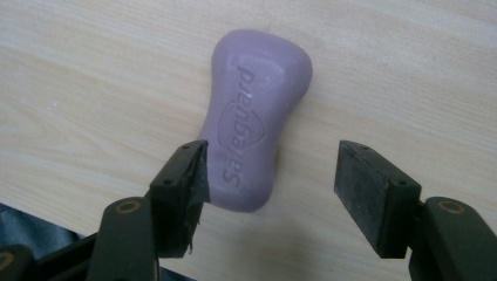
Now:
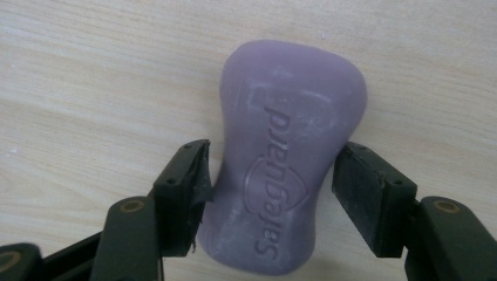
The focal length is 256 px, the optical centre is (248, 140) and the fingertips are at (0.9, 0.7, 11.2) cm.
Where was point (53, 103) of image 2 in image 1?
[92, 70]
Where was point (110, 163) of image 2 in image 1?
[124, 119]
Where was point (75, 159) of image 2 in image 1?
[98, 115]
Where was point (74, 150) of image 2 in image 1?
[99, 107]
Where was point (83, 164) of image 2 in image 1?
[104, 119]
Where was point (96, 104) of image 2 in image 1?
[123, 73]
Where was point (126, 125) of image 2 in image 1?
[141, 90]
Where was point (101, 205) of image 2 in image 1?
[111, 155]
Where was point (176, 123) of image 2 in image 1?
[179, 91]
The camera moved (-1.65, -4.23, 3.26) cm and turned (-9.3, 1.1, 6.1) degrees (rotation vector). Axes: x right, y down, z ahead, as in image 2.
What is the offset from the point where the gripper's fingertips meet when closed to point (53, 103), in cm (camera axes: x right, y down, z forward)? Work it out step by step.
In image 1: (92, 70)
Lens distortion: small
Without the rotation = (92, 70) rotated by (9.3, -1.1, -6.1) degrees = (67, 41)
Parallax in y = 41 - 103 = -62 px
Pixels from centre = 41 - 140 = -99 px
Depth = (focal length * move down - pixels from centre * move ahead) / parallax = (256 * (-4.23) - (-99) * 3.26) / (-62) = (-1082.88 - (-322.74)) / (-62) = -760.14 / (-62) = 12.3 cm
Right of the camera = (x - centre x) * depth / focal length = (53 - 248) * 12.3 / 256 = -9.4 cm
Down from the camera = (y - centre y) * depth / focal length = (103 - 140) * 12.3 / 256 = -1.8 cm
From the fingertips = (right, down, depth) - fingertips = (-9.4, -1.8, 12.3) - (0.9, 0.7, 11.2) = (-10.3, -2.5, 1.1) cm
Between the fingers? no
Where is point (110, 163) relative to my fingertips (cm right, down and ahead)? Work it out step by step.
In image 1: (124, 119)
Lens distortion: small
Without the rotation = (124, 119) rotated by (9.3, -1.1, -6.1) degrees = (111, 90)
Parallax in y = 90 - 163 = -73 px
Pixels from centre = 90 - 140 = -50 px
Depth = (focal length * move down - pixels from centre * move ahead) / parallax = (256 * (-4.23) - (-50) * 3.26) / (-73) = (-1082.88 - (-163)) / (-73) = -919.88 / (-73) = 12.6 cm
Right of the camera = (x - centre x) * depth / focal length = (110 - 248) * 12.6 / 256 = -6.8 cm
Down from the camera = (y - centre y) * depth / focal length = (163 - 140) * 12.6 / 256 = 1.1 cm
From the fingertips = (right, down, depth) - fingertips = (-6.8, 1.1, 12.6) - (0.9, 0.7, 11.2) = (-7.7, 0.4, 1.4) cm
Between the fingers? no
